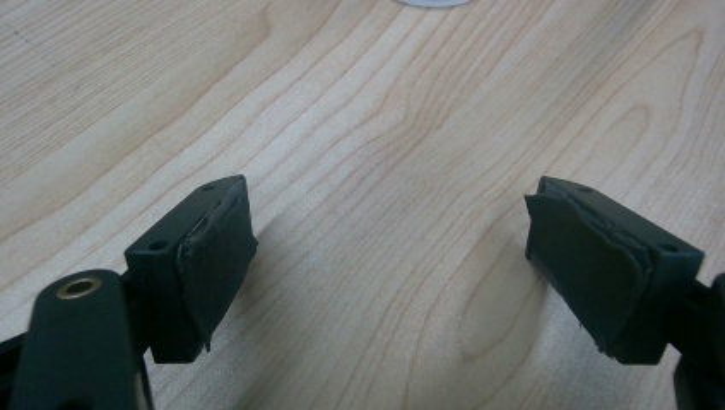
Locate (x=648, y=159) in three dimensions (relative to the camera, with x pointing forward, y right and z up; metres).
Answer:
(0.115, 0.090, 0.014)

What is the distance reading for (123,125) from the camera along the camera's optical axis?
12.0cm

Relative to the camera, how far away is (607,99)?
0.410 feet

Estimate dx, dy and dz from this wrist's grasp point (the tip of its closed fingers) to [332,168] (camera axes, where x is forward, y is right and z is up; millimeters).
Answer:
(1, -19, 13)

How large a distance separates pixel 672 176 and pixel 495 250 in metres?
0.063

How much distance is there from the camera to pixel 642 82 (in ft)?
0.421

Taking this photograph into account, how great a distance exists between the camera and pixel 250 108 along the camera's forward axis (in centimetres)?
12.3

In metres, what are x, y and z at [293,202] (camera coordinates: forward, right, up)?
(0.108, -0.020, 0.001)

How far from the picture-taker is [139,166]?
0.372 ft

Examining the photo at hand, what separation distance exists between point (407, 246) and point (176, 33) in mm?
117

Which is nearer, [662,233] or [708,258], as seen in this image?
[662,233]

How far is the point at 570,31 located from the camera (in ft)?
0.455

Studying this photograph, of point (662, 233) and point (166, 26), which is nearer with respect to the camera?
point (662, 233)

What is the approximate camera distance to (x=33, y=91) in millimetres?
126

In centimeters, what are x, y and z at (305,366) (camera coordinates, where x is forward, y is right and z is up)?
(9.0, -1.4, -3.9)

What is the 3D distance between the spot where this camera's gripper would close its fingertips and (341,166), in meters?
0.021

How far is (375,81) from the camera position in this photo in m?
0.128

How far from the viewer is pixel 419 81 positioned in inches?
5.03

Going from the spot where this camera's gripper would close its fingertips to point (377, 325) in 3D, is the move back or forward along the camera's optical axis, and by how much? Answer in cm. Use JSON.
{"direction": "back", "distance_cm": 1.8}

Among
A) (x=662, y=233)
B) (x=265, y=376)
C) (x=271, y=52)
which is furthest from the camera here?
(x=271, y=52)

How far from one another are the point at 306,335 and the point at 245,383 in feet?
0.058

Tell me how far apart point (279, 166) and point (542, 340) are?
87mm

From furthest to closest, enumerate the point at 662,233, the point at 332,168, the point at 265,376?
the point at 332,168 → the point at 265,376 → the point at 662,233

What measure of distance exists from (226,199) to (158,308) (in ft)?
0.084

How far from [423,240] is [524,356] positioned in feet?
0.124

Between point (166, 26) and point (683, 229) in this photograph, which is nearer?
point (683, 229)

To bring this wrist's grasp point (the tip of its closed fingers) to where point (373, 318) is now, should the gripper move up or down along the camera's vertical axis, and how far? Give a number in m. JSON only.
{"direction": "down", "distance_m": 0.027}
